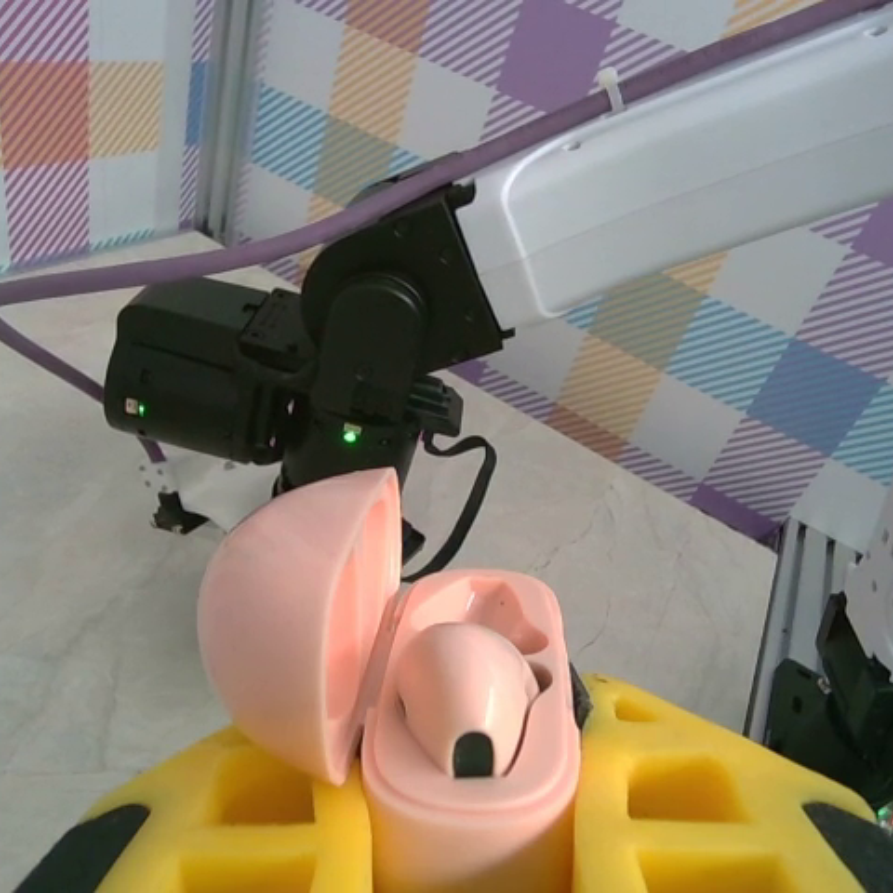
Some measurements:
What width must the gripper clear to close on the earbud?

approximately 0.5 inches

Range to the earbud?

approximately 2.5 inches

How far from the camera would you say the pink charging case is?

approximately 2.3 inches

